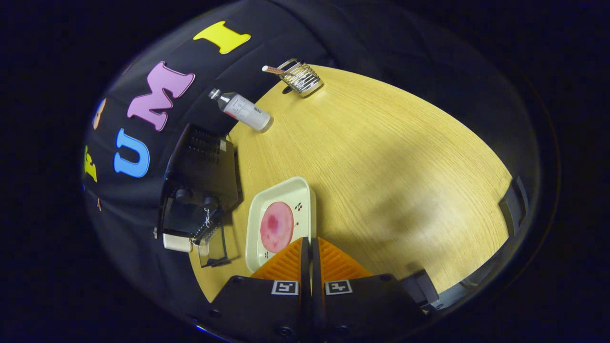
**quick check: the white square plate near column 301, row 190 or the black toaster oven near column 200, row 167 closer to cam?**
Closer: the white square plate

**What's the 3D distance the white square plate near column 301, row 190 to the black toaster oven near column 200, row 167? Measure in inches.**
Roughly 9.8 inches.

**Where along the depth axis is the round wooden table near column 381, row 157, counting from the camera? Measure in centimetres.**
It's roughly 19.8 centimetres from the lens.

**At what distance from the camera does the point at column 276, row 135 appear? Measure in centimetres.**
Around 36.3 centimetres.

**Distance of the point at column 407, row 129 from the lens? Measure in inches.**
It's roughly 7.2 inches from the lens.

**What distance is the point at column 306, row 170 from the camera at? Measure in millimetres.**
Around 268 millimetres.

